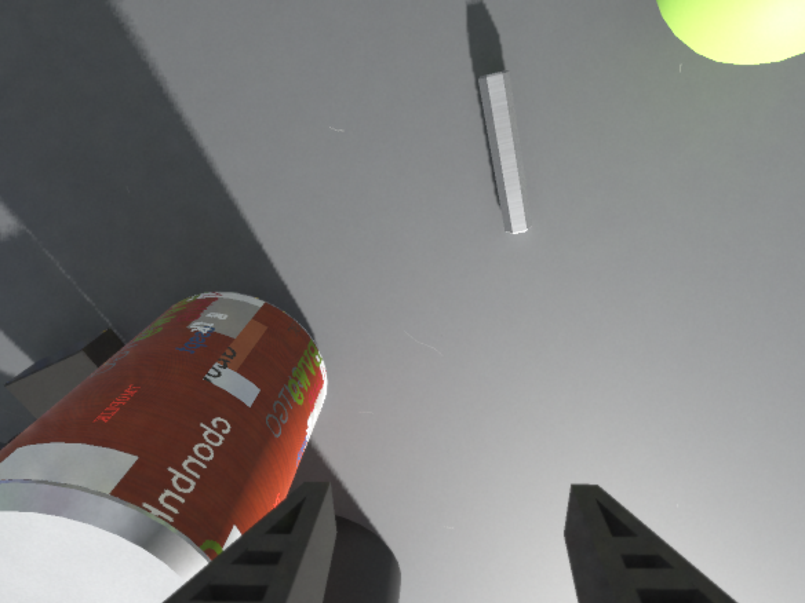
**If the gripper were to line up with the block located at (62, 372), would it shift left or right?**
left

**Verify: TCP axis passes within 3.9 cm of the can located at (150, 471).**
Nope

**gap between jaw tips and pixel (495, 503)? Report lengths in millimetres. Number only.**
166

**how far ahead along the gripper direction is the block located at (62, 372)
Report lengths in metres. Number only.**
0.098

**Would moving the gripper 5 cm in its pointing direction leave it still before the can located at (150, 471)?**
Nope

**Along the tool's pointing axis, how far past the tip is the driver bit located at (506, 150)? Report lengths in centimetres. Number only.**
10.5

